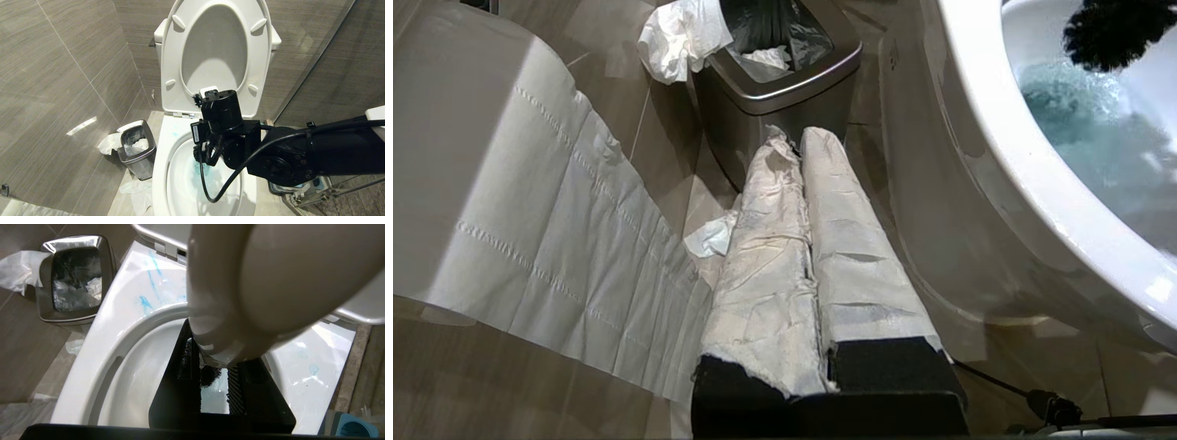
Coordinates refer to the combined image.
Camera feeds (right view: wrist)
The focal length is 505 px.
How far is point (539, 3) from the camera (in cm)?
36.3
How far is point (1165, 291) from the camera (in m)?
0.33
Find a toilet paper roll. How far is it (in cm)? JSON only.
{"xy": [449, 160], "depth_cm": 16.6}
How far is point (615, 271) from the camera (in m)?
0.28
